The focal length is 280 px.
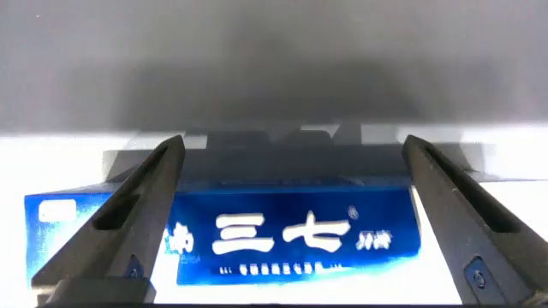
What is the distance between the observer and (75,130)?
6.79 inches

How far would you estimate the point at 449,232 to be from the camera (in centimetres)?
9.5

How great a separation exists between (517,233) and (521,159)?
0.402 ft

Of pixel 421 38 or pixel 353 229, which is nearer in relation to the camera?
pixel 353 229

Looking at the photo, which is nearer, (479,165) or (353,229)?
(353,229)

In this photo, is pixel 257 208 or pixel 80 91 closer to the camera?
pixel 257 208

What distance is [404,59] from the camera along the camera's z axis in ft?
0.565

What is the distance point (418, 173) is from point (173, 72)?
0.145 meters

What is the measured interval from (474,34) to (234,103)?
5.99 inches

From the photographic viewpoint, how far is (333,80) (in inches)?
6.79

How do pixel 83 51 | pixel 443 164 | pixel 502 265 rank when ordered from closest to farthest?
pixel 502 265 < pixel 443 164 < pixel 83 51

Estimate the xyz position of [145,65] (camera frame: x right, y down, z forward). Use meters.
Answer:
(-0.080, -0.057, 0.172)

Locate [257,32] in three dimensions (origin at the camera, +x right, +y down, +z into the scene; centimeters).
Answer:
(-1.2, -7.7, 17.2)

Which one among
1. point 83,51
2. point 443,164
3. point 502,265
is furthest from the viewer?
point 83,51

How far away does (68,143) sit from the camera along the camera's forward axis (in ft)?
0.566

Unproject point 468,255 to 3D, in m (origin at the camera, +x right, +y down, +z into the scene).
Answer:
(0.058, 0.029, 0.085)

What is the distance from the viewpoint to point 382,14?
0.567 feet

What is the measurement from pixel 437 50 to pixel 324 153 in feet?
0.303

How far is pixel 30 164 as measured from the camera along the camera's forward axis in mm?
172

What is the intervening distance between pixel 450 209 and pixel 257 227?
7.3 centimetres

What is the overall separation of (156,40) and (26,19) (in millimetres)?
79

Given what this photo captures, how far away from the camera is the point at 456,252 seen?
0.091 meters

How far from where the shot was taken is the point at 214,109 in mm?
173
